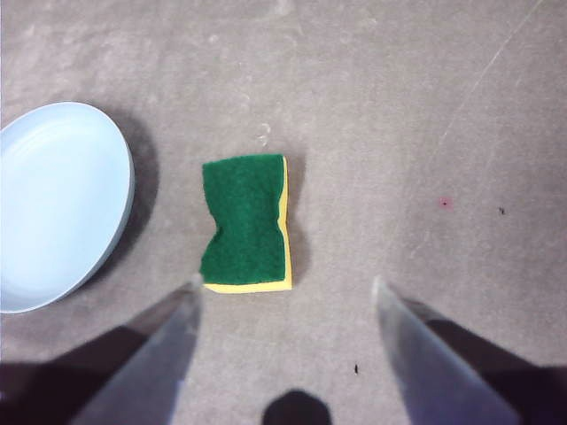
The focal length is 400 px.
At what distance from the camera does the sponge @ (246, 258) appear?
A: 28 centimetres
B: 44 centimetres
Answer:
A
Align with the sponge @ (246, 258): left or right?
A: right
B: left
Answer:
B
